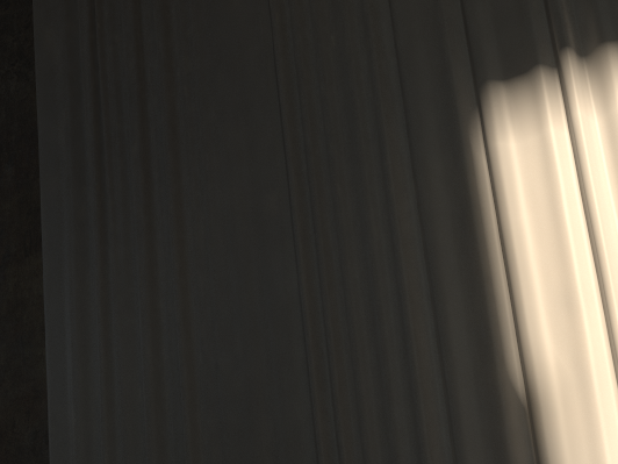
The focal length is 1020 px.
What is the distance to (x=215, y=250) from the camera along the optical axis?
7911mm

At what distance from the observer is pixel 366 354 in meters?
7.00

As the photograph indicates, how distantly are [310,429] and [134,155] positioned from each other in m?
2.87

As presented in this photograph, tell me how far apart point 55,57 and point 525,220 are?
16.0ft

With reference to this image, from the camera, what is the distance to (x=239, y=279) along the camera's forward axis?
7.70 metres

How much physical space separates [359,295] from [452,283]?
72cm

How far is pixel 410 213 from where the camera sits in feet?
23.4

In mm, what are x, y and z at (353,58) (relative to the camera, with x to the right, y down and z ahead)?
(331, -1252, 7637)

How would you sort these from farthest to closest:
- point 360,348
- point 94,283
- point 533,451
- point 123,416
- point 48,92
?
1. point 48,92
2. point 94,283
3. point 123,416
4. point 360,348
5. point 533,451

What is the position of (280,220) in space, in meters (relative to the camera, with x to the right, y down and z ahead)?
(-0.21, -0.08, 7.66)

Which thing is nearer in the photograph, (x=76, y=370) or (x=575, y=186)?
(x=575, y=186)

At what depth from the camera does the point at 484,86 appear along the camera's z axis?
696cm

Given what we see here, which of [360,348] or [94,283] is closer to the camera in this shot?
[360,348]

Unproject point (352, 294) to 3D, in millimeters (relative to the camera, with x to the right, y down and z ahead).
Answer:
(306, 442, 7144)

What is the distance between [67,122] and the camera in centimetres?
913

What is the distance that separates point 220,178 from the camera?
808cm

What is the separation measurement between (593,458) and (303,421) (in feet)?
6.90

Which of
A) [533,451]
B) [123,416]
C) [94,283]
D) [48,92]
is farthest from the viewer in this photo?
[48,92]

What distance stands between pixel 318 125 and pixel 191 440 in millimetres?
2534

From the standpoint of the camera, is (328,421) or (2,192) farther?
(2,192)

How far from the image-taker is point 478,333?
6.58m

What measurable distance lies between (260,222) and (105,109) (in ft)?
6.67

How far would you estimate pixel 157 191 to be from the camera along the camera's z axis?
8.47 m
